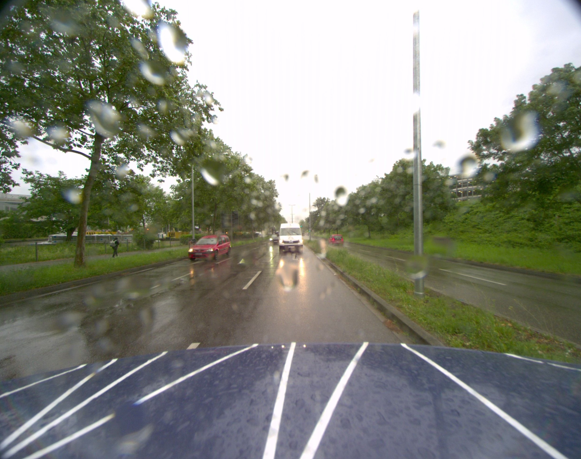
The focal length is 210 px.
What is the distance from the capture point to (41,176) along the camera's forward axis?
23629mm

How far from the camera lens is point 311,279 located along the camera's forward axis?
7.56 metres

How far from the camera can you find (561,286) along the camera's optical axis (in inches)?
298

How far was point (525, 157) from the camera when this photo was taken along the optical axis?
9155 mm

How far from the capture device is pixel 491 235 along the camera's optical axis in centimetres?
1919

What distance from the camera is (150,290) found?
682 cm

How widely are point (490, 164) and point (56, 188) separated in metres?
37.4

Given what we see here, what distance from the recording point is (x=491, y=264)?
417 inches

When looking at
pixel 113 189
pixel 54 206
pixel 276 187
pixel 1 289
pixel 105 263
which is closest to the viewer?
pixel 1 289

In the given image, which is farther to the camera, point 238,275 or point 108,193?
point 108,193

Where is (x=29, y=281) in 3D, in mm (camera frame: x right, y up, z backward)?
(-7608, -1518, -6318)

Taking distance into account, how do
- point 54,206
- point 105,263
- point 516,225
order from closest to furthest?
point 105,263
point 516,225
point 54,206

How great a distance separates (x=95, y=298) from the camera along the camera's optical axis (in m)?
6.11

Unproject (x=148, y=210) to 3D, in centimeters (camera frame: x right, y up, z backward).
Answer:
(-977, 126, -1494)

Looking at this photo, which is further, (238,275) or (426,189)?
(426,189)

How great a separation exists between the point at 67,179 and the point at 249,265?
84.5ft

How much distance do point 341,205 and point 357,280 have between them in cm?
5090

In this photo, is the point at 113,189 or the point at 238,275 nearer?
the point at 238,275

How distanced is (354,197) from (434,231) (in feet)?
45.8

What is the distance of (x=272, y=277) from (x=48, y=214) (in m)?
27.1

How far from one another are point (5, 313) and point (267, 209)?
48.0m

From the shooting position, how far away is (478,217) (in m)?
24.6

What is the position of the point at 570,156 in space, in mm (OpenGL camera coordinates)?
(13783, 3569, -10424)
